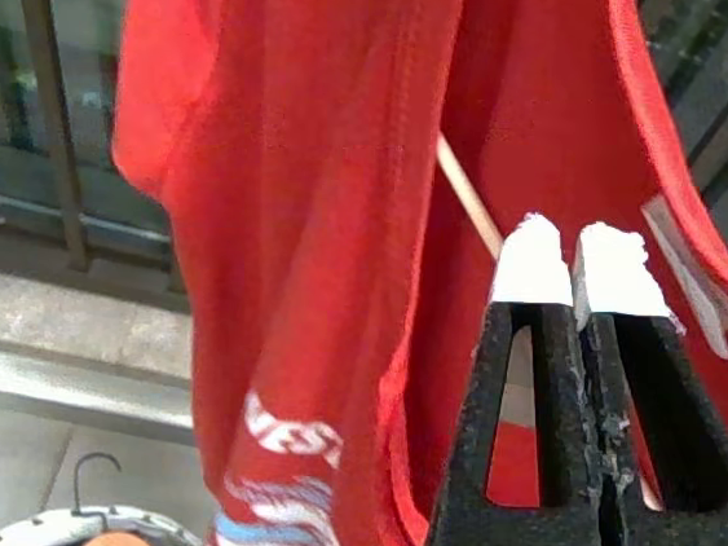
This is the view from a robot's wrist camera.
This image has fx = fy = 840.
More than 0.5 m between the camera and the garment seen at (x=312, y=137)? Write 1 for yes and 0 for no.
0

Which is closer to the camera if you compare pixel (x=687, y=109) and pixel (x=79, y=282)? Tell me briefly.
Should be pixel (x=687, y=109).

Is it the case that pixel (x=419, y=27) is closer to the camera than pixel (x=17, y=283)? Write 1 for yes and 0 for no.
1

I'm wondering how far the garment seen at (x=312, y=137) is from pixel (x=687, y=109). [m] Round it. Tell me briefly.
They're about 0.60 m apart.

